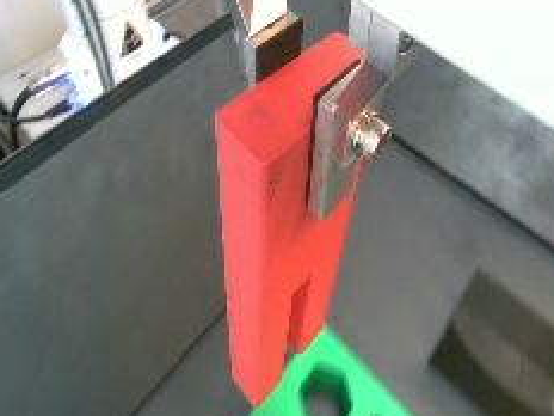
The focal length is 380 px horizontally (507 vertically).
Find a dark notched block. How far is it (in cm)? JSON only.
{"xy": [500, 352], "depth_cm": 43.1}
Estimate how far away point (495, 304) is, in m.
0.44
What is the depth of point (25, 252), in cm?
34.0
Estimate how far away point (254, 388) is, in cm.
22.2
